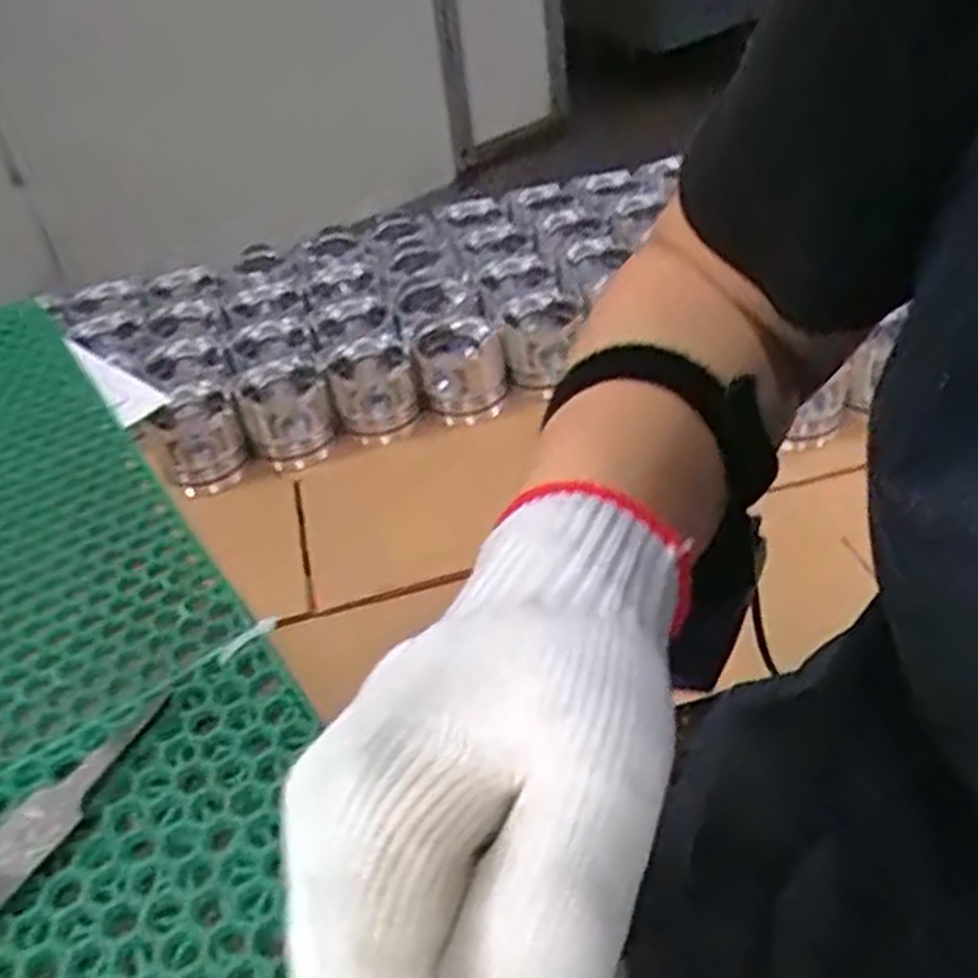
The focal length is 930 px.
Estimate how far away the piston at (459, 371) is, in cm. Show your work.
Edge pixels: (456, 317), (456, 423)
Physical size ~ 11.4 cm
Size in pixels = 423 - 317 = 106 px
Depth = focal length * physical size / size in pixels = 930 * 11.4 / 106 = 100.0 cm
